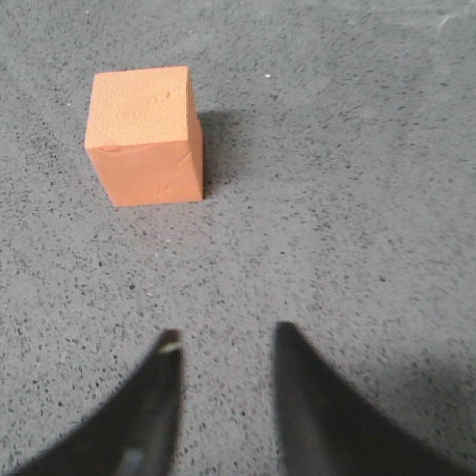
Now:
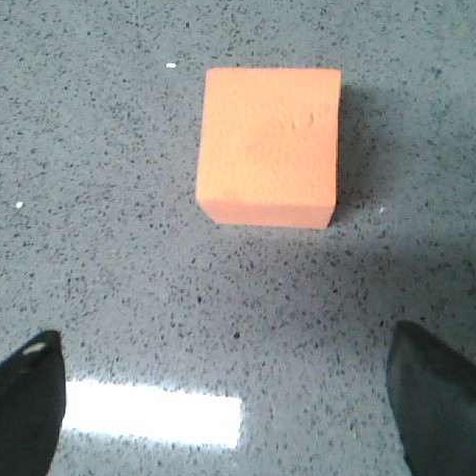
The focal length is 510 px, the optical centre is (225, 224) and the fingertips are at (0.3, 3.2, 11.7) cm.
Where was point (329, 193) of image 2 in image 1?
[183, 132]
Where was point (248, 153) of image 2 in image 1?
[124, 117]
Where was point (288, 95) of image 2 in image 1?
[151, 82]
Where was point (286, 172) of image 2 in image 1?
[151, 124]
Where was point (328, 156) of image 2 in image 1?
[181, 112]
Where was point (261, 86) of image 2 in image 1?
[132, 79]
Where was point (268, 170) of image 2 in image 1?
[138, 125]
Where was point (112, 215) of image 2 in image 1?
[28, 212]
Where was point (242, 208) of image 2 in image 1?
[123, 161]
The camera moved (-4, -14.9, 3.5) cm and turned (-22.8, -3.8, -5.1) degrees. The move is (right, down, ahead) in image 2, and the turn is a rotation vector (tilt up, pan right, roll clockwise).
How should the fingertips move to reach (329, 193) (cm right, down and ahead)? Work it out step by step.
In image 1: (183, 132)
Lens distortion: small
Corrected for the turn = (183, 132) rotated by (22.8, 3.8, 5.1) degrees = (233, -109)
Disparity in y = -109 - 193 = -302 px
Pixels from centre = -109 - 224 = -333 px
Depth = (focal length · move down - pixels from centre · move ahead) / disparity = (510 · (-14.9) - (-333) · 3.5) / (-302) = (-7599 - (-1165.5)) / (-302) = -6433.5 / (-302) = 21.3 cm
Right of the camera = (x - centre x) · depth / focal length = (329 - 225) · 21.3 / 510 = 4.3 cm
Down from the camera = (y - centre y) · depth / focal length = (193 - 224) · 21.3 / 510 = -1.3 cm
Offset = (right, down, depth) - fingertips = (4.3, -1.3, 21.3) - (0.3, 3.2, 11.7) = (4.0, -4.5, 9.6) cm
Is that point where the fingertips would close? no
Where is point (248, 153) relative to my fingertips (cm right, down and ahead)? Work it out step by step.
In image 1: (124, 117)
Lens distortion: small
Corrected for the turn = (124, 117) rotated by (22.8, 3.8, 5.1) degrees = (165, -135)
Disparity in y = -135 - 153 = -288 px
Pixels from centre = -135 - 224 = -359 px
Depth = (focal length · move down - pixels from centre · move ahead) / disparity = (510 · (-14.9) - (-359) · 3.5) / (-288) = (-7599 - (-1256.5)) / (-288) = -6342.5 / (-288) = 22.0 cm
Right of the camera = (x - centre x) · depth / focal length = (248 - 225) · 22.0 / 510 = 1.0 cm
Down from the camera = (y - centre y) · depth / focal length = (153 - 224) · 22.0 / 510 = -3.1 cm
Offset = (right, down, depth) - fingertips = (1.0, -3.1, 22.0) - (0.3, 3.2, 11.7) = (0.7, -6.3, 10.3) cm
Is that point where the fingertips would close? no
